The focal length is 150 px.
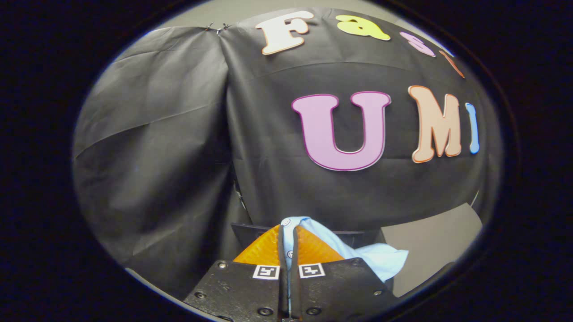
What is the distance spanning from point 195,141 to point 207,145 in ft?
0.144

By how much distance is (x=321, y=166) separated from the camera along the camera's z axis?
0.466m

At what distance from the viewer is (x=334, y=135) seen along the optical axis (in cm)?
41.8

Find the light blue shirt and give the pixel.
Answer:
[358,252]

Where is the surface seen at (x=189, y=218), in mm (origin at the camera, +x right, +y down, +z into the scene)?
(-294, 173, 334)

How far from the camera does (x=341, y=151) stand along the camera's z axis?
42.8 centimetres

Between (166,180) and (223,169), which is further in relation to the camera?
(223,169)

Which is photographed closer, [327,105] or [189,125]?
[189,125]

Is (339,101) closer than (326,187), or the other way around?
(339,101)

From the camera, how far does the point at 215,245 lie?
40.3cm

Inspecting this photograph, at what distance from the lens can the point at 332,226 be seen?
51.6 centimetres

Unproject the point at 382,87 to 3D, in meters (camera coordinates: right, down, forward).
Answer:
(0.280, -0.271, 0.309)

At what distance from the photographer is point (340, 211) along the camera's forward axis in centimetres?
49.0

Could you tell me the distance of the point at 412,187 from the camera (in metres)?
0.379

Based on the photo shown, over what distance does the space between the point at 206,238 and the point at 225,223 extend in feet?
0.335

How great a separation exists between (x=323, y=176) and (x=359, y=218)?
24.1cm

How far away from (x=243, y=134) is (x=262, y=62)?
31.0 cm

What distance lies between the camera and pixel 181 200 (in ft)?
1.055
